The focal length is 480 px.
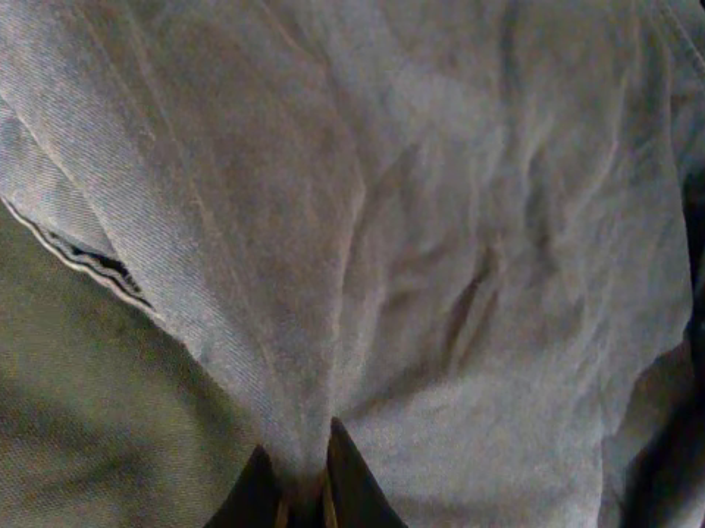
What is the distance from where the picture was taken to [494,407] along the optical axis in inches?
7.61

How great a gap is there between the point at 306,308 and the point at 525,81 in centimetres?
11.9

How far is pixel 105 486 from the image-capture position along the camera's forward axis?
0.466 feet

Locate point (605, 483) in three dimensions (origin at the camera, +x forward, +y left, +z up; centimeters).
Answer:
(22.0, -11.2, -9.7)

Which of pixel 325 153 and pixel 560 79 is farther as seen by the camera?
pixel 560 79

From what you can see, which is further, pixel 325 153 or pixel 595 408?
pixel 595 408

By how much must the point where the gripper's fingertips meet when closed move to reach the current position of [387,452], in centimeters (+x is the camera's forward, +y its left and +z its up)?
(8.3, -2.0, -3.5)

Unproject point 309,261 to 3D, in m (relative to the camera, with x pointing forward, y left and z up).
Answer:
(0.161, 0.015, 0.001)

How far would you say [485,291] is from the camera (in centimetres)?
19.1

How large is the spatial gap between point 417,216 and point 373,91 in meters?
0.047

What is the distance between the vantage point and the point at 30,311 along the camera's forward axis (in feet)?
0.448

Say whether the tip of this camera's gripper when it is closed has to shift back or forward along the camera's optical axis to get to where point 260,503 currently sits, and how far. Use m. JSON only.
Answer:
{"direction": "back", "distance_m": 0.036}

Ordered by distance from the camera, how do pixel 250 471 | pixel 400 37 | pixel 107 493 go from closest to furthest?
1. pixel 250 471
2. pixel 107 493
3. pixel 400 37

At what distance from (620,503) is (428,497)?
4.04 inches

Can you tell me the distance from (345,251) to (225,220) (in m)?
0.045

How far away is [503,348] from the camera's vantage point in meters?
0.192

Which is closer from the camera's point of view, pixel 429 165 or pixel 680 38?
pixel 429 165

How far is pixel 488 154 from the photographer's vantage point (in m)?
0.186

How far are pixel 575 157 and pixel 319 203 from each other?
11.0 cm

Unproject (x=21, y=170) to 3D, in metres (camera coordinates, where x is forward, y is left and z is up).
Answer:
(0.121, 0.090, 0.025)

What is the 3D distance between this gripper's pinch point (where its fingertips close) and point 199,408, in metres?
0.069

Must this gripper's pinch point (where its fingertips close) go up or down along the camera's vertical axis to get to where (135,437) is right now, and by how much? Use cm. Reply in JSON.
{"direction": "down", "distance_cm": 2.0}

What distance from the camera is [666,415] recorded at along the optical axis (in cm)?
23.1

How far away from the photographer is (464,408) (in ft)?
0.620

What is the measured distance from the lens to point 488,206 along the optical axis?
0.190 m

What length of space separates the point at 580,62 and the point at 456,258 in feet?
0.308

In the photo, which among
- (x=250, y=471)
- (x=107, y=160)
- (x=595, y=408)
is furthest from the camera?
(x=595, y=408)
